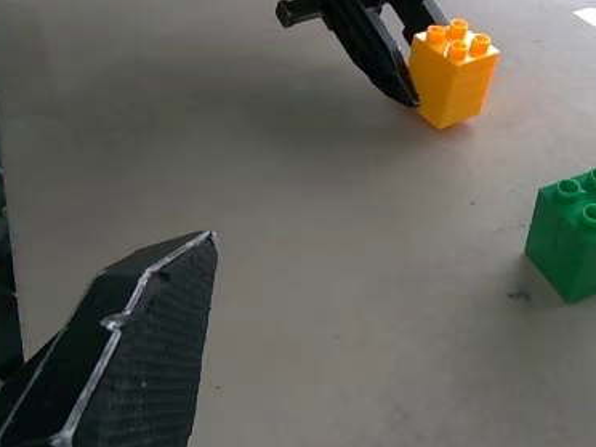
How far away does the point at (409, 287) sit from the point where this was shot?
24.6cm.

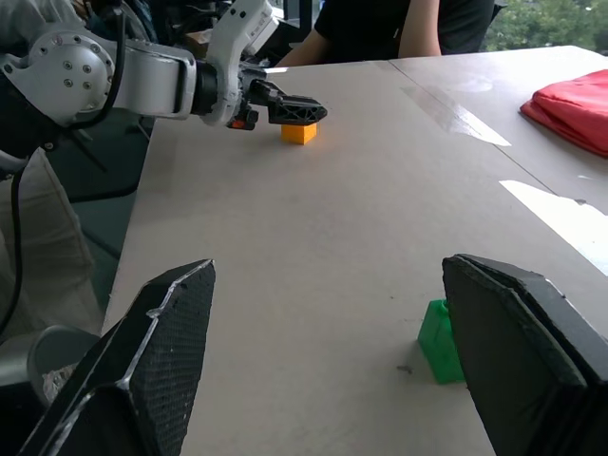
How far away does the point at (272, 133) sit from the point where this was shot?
44.1cm.

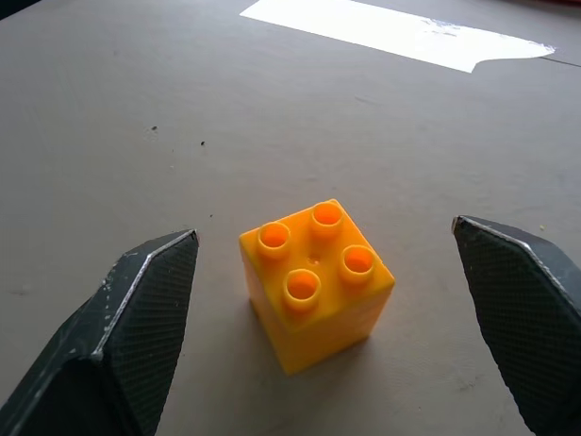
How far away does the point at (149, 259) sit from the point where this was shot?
7.5cm.

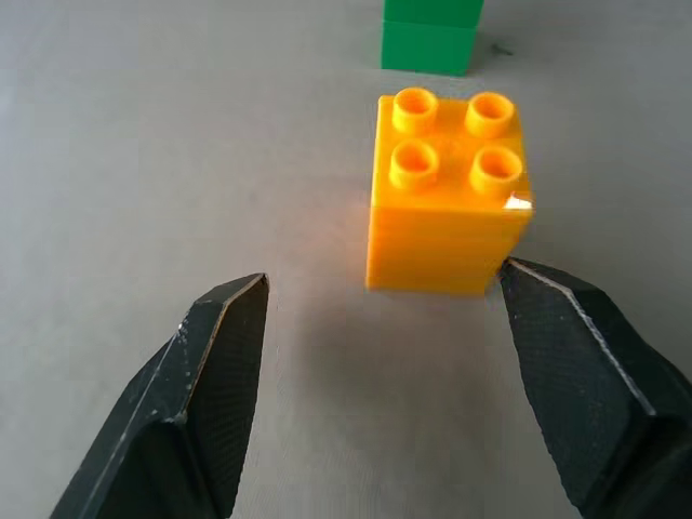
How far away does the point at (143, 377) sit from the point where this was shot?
6.3cm.

